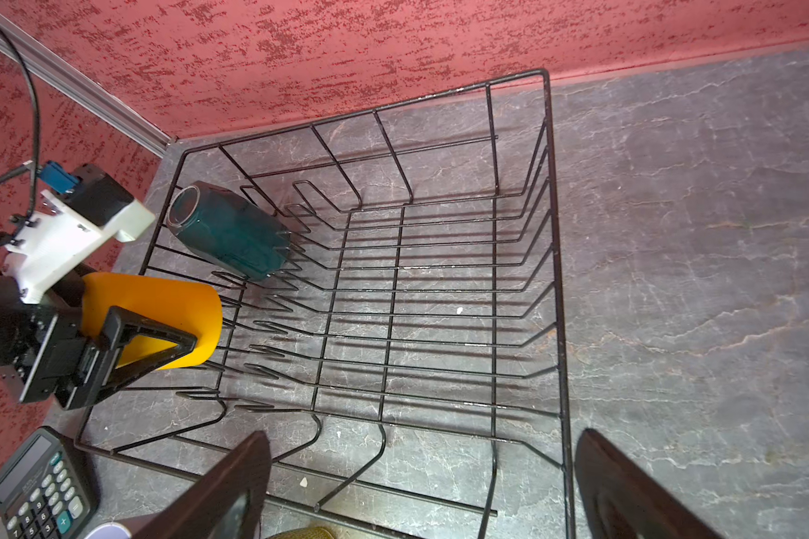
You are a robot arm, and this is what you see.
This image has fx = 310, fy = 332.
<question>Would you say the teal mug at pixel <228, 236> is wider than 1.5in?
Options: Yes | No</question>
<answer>Yes</answer>
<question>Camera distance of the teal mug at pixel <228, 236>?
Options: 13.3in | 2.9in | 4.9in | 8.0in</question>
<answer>13.3in</answer>
